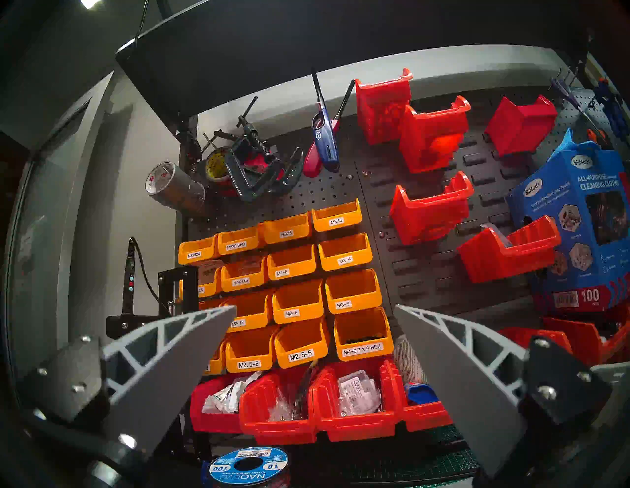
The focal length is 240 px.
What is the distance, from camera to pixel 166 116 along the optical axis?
63.5 cm

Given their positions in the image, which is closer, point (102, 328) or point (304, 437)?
point (304, 437)

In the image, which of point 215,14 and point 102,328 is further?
point 102,328

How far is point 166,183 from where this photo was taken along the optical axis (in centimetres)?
49.5

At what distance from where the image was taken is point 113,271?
0.796 m

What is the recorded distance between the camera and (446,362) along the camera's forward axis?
0.239ft

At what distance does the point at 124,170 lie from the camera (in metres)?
0.926

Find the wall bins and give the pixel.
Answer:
(293, 300)

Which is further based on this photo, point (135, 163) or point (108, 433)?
point (135, 163)

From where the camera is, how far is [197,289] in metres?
0.432

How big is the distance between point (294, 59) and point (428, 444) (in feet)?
2.924

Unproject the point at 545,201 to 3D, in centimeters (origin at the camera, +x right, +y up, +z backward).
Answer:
(37.6, 6.9, -32.7)

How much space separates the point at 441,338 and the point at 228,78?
2.520 ft

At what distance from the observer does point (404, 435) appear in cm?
37.5

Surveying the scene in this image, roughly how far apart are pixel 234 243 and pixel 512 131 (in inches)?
24.00

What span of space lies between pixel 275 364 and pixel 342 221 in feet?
0.948

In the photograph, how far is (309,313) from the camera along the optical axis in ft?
1.349

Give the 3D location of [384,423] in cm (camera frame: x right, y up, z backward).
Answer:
(8.2, -21.0, -25.4)
